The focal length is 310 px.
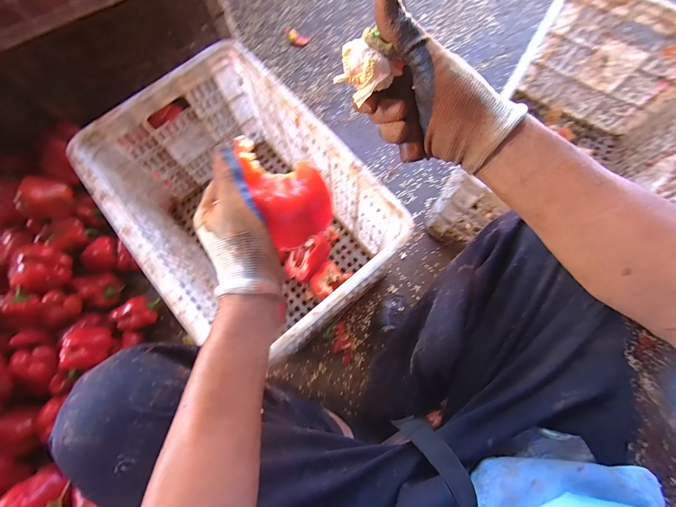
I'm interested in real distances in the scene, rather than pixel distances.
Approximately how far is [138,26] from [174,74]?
246 millimetres

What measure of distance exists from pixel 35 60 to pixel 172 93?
393 mm

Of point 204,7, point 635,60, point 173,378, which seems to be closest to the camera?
point 173,378

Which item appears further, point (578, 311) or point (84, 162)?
point (84, 162)

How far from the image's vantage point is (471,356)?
0.396 m

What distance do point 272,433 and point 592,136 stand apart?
0.889 m

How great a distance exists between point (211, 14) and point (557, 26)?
740 millimetres

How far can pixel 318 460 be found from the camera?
0.336m

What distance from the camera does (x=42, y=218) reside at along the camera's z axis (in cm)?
68.0

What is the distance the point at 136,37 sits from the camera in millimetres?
683

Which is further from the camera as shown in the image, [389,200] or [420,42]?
[389,200]

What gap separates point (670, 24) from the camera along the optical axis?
520 millimetres

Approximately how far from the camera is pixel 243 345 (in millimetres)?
257

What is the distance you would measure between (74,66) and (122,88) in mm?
92

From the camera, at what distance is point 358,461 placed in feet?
1.145

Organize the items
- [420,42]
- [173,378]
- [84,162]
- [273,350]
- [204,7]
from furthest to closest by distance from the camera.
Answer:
[204,7] → [84,162] → [273,350] → [173,378] → [420,42]

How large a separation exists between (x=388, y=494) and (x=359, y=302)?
1.322ft

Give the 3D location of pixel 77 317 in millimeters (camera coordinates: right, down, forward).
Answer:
(-545, 135, 650)

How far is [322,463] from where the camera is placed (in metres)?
0.336

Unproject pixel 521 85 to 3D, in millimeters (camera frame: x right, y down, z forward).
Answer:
(458, -419, 773)

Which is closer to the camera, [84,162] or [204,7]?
[84,162]

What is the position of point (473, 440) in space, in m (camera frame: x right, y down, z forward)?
(0.152, 0.209, 0.347)

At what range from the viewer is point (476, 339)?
0.383 metres
